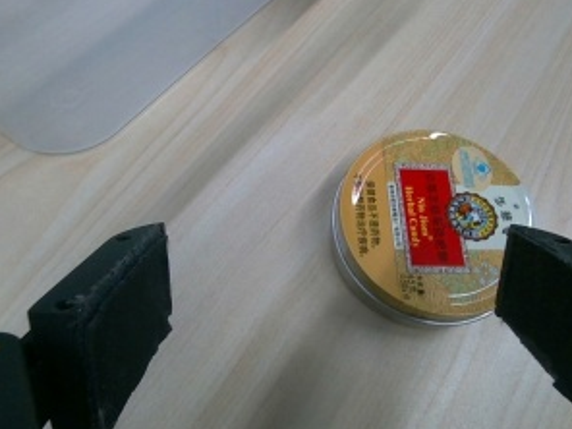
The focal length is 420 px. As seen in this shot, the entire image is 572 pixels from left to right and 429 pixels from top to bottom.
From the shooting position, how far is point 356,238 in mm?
136

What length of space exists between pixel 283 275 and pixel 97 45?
138 millimetres

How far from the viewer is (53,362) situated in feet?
0.208

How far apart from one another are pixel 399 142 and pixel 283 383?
94 mm

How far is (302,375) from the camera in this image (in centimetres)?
14.0

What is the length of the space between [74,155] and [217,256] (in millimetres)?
73

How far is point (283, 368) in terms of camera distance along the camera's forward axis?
5.55 inches

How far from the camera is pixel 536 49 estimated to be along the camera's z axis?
21.2cm

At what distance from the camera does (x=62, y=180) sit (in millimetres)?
166

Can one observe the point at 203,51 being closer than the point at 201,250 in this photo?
No

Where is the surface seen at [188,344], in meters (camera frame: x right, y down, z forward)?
(-0.033, 0.044, 0.143)

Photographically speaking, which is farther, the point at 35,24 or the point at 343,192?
the point at 35,24

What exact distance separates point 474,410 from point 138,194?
0.145 m

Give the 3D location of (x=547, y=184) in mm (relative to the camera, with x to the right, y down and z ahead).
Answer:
(114, -13, 178)

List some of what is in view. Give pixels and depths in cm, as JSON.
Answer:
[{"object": "tin", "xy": [433, 223], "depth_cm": 14.0}]

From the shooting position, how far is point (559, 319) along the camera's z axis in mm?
75

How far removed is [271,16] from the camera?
0.210 m

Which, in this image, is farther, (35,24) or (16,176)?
(35,24)
